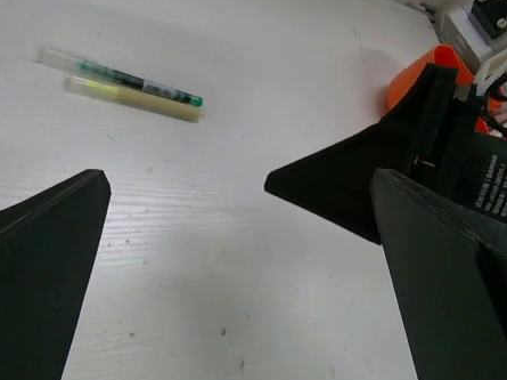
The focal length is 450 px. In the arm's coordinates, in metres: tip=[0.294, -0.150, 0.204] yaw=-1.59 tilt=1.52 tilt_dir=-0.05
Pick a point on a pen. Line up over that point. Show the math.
Pen: pixel (51, 57)
Going straight down, the gripper lands at: (75, 307)
Error right in the picture ≈ -0.062 m
Error up in the picture ≈ 0.182 m
Picture right, in the arm's axes = (cos(yaw), sin(yaw)) = (cos(-1.59), sin(-1.59)) = (-0.019, -1.000)
Picture up, in the arm's axes = (-sin(yaw), cos(yaw)) = (1.000, -0.019)
Move = error right * picture right + error up * picture up = -0.062 * (-0.019, -1.000) + 0.182 * (1.000, -0.019) = (0.183, 0.059) m
New position = tip + move = (0.294, -0.150) + (0.183, 0.059) = (0.477, -0.091) m
Distance to move = sqrt(0.183^2 + 0.059^2) = 0.192 m
Lined up already (within 0.02 m)? 0.192 >= 0.02, so no
